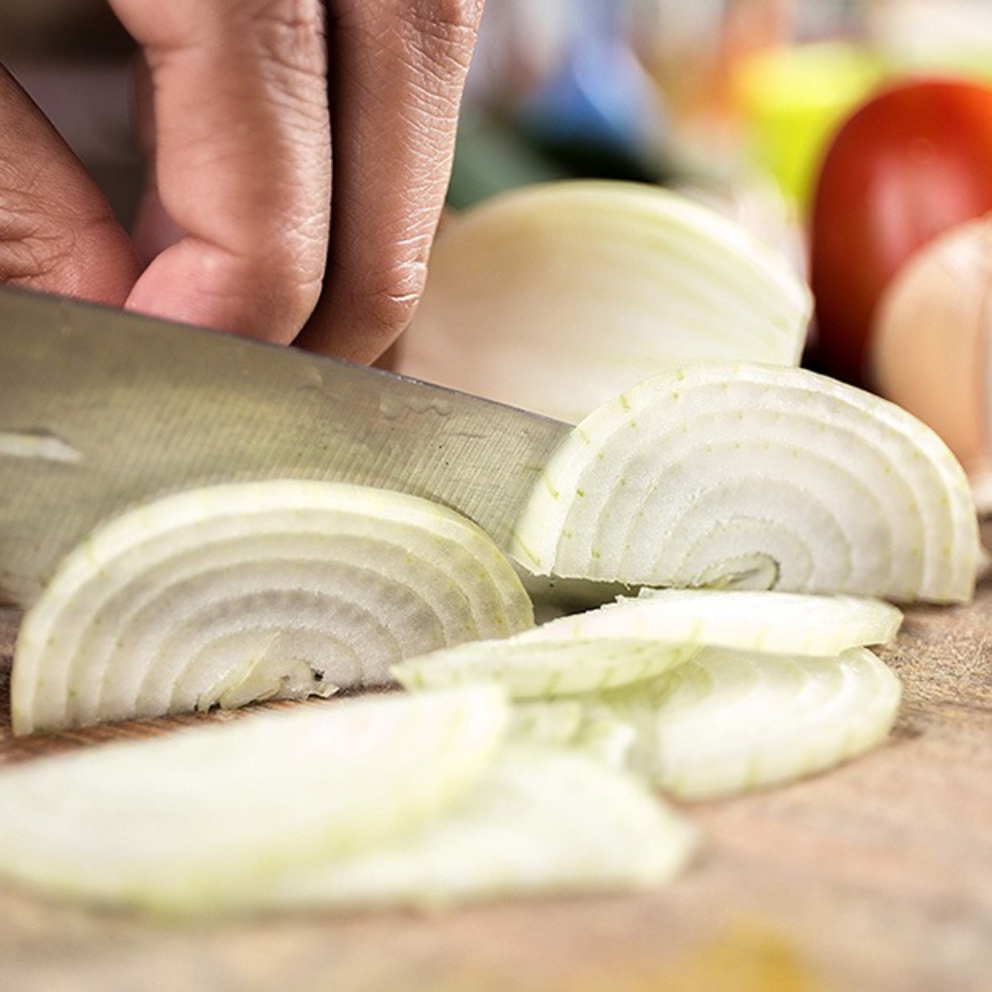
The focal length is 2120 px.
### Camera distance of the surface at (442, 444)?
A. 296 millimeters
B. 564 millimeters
A

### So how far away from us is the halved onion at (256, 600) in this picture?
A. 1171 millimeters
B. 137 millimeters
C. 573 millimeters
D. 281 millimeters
D

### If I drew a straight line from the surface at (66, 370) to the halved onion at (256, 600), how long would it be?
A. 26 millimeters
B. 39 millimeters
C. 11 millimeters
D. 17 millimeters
B

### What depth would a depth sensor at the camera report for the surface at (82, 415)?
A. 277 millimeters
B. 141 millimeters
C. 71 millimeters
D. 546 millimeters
A

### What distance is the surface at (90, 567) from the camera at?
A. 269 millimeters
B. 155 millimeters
A

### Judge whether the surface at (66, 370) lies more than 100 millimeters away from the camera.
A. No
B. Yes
B

